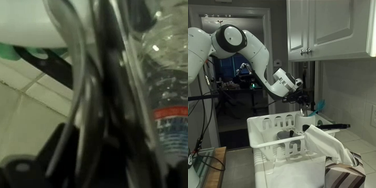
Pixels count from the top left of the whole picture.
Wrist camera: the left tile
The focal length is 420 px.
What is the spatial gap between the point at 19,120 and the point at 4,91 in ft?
0.103

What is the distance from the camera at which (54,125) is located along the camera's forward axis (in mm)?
428

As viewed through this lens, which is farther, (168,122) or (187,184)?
(168,122)

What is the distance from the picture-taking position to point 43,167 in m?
0.129

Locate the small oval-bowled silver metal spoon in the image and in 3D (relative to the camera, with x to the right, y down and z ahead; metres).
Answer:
[92, 122], at (-0.001, 0.010, 0.145)

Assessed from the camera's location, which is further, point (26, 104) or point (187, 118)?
point (26, 104)

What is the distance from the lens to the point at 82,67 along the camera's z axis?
5.77 inches

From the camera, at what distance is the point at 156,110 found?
0.749ft

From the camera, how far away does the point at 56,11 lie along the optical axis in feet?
0.489

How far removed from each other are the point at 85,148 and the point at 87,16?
0.045 m

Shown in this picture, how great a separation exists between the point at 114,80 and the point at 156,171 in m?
0.032

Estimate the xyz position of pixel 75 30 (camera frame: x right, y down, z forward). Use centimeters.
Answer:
(-0.7, -2.2, 14.7)

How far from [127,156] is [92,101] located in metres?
0.022

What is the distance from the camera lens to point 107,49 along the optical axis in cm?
14.2

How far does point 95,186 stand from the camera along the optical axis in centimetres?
14.2

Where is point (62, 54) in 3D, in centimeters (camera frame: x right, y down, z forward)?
(-2.3, -2.9, 31.3)

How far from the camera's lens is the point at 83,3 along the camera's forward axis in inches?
5.86

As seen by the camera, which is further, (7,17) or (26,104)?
(26,104)
